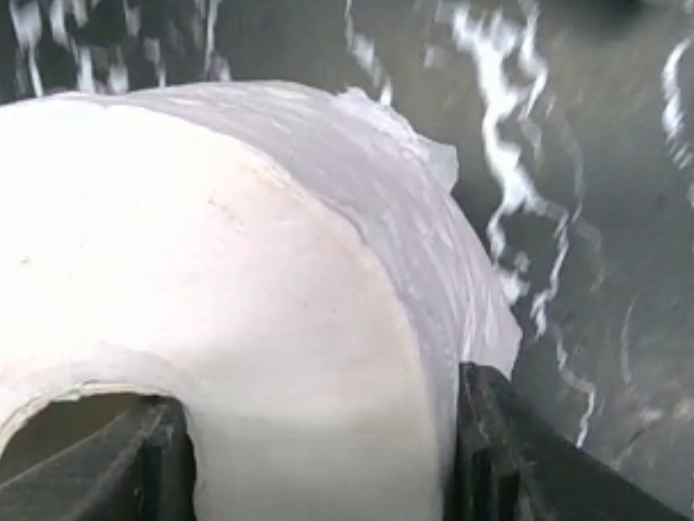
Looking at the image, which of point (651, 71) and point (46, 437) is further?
point (651, 71)

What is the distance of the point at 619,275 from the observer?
0.273 meters

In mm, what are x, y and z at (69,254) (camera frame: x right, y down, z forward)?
(-36, -1, 119)

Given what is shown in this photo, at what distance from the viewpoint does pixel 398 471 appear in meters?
0.116

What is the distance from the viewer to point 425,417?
0.378ft

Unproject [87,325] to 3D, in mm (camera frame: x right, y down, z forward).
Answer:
(-34, 9, 120)

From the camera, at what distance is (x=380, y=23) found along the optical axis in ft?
0.900

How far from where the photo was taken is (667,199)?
27.0cm

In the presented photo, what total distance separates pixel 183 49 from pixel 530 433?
8.17 inches

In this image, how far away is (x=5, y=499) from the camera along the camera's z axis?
0.087 metres

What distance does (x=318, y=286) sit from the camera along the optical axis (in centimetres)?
11.5

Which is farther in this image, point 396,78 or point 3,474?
point 396,78

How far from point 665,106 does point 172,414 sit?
0.664 ft

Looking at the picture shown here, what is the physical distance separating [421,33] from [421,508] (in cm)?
18.7

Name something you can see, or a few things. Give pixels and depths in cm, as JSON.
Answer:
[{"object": "white paper towel roll", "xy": [108, 339], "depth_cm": 12.0}]

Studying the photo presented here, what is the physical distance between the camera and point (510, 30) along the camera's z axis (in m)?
0.270

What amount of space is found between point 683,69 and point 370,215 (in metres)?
0.177

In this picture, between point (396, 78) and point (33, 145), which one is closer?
point (33, 145)
